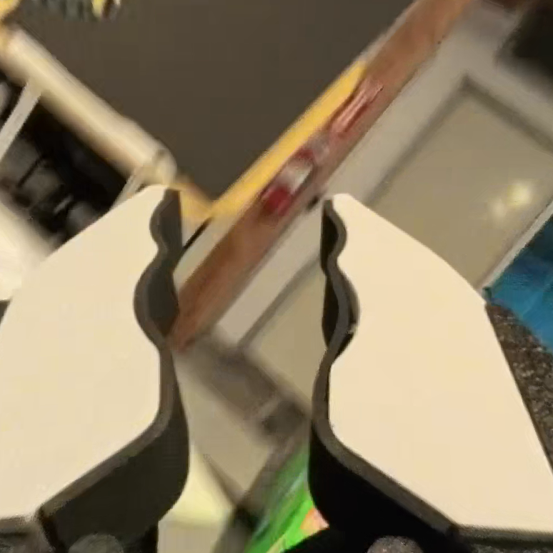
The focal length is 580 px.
Next, the distance between the surface at (1, 15) and the surface at (165, 130). [meters] Number only. Answer: 0.205
which one is more distant the surface at (512, 158) or the surface at (165, 130) Answer: surface at (512, 158)
Of the surface at (294, 110) and the surface at (510, 11), which lies nearer to the camera? Answer: surface at (294, 110)
How far back from the lens is the surface at (1, 15), in meters? Number only. Answer: 0.525
Looking at this photo, what's the depth of the surface at (213, 133), in meters? Number only. Answer: 0.505
Work out how far the surface at (153, 41) is from the camera's viewpoint. [meters] Number only. Answer: 0.524
